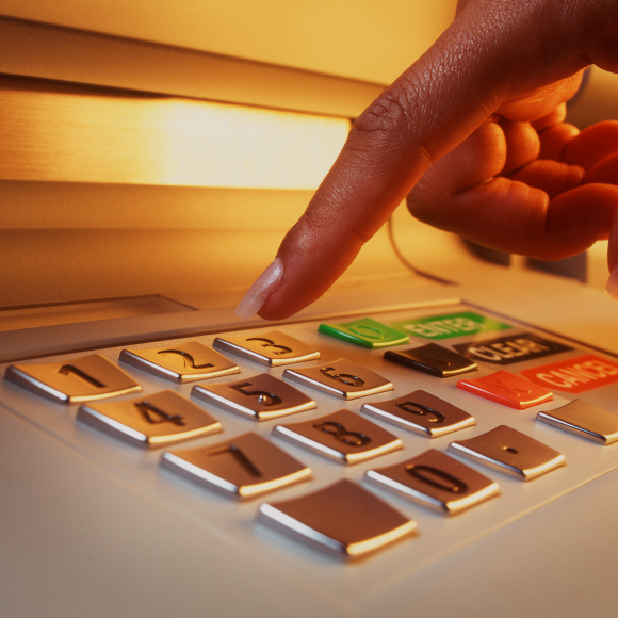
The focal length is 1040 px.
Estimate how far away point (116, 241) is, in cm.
24.6
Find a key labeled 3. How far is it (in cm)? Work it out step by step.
Position in the image: (267, 348)
Edge pixels: (212, 343), (319, 354)
Size in pixels = √((319 − 212)² + (354 − 343)²) = 108 px
Real size ≈ 2.1 cm
Distance = focal length × real size ÷ size in pixels = 1040 × 2.1 ÷ 108 = 20.2 cm
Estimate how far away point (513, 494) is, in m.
0.168
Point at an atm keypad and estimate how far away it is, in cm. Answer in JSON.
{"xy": [332, 425], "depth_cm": 17.7}
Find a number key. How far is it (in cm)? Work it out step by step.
Position in the image: (238, 466)
Edge pixels: (161, 462), (309, 470)
Size in pixels = √((309 − 161)² + (470 − 462)²) = 148 px
Real size ≈ 2.3 cm
Distance = focal length × real size ÷ size in pixels = 1040 × 2.3 ÷ 148 = 16.2 cm
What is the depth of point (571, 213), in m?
0.269
